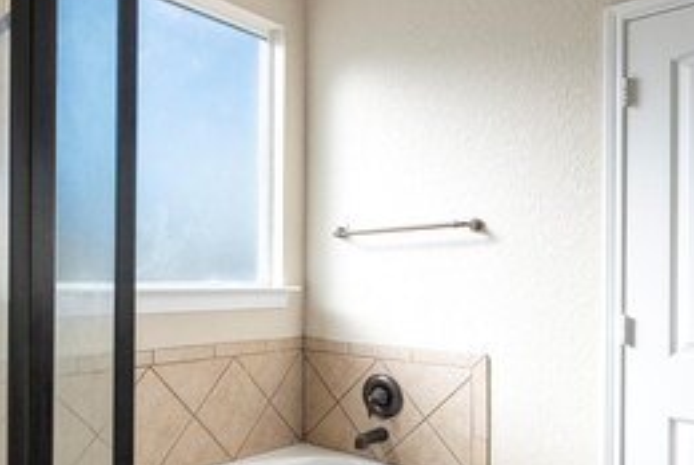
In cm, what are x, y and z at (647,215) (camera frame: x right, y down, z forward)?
(81, -4, 197)

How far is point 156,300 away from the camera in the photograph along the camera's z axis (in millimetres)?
2021

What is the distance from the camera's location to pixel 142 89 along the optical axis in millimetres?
2142

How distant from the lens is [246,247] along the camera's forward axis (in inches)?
98.3

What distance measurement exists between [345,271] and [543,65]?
100cm

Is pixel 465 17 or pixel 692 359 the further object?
pixel 465 17

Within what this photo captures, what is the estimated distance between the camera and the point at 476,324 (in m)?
2.24

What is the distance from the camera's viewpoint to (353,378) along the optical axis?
8.14 ft

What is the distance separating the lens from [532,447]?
2.12m

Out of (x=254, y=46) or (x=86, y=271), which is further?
(x=254, y=46)

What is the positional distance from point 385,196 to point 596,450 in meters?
1.09

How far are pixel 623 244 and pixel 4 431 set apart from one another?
5.69 feet

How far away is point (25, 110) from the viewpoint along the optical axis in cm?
102

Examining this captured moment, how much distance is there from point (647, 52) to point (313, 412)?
5.59 feet

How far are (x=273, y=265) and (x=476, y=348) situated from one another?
2.81 ft

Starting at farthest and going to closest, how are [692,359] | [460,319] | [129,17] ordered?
[460,319], [692,359], [129,17]

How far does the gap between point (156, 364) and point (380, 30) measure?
153cm

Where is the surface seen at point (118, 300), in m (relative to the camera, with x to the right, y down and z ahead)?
(-0.46, 0.14, 1.17)

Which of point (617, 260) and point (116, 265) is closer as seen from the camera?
point (116, 265)

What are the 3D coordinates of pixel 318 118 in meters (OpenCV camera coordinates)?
(-0.16, -0.47, 2.69)

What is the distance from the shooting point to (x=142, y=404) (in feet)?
6.53

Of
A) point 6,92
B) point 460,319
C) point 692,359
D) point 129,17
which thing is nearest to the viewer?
point 6,92

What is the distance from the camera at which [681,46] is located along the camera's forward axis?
196 centimetres
